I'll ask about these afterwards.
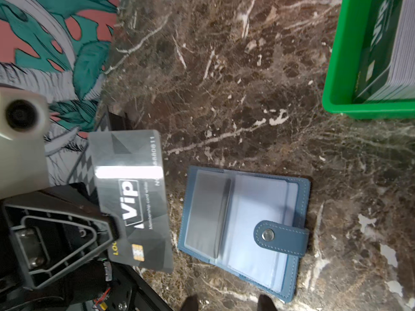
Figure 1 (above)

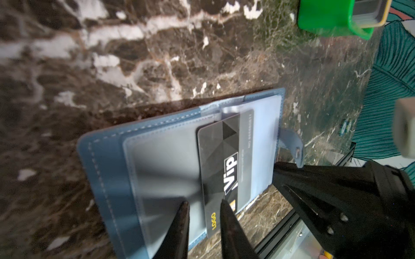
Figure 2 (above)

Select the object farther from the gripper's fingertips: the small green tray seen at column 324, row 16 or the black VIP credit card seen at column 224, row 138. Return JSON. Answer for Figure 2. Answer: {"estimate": "small green tray"}
